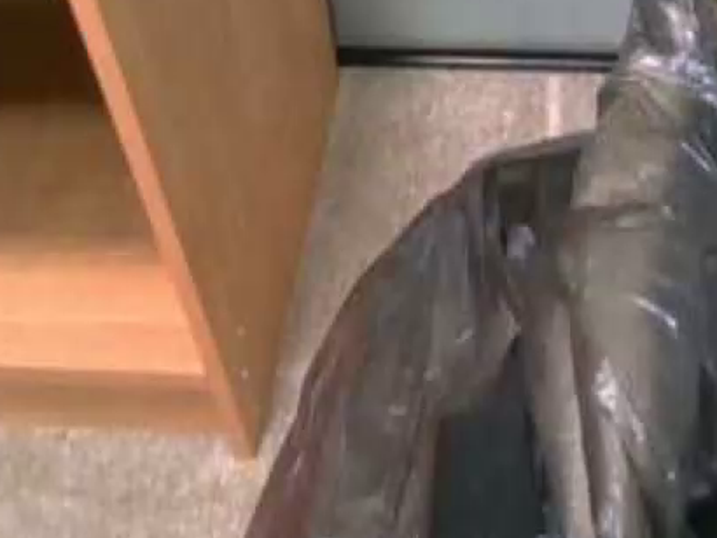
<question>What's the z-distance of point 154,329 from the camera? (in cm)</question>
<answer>59.1 centimeters</answer>
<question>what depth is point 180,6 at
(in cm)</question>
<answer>47.7 centimeters</answer>
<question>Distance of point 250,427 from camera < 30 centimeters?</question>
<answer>No</answer>
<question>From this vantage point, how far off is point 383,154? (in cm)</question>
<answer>72.3 centimeters</answer>
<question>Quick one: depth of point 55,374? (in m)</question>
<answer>0.590 meters</answer>
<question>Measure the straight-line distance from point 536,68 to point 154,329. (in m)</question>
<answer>0.362 meters</answer>
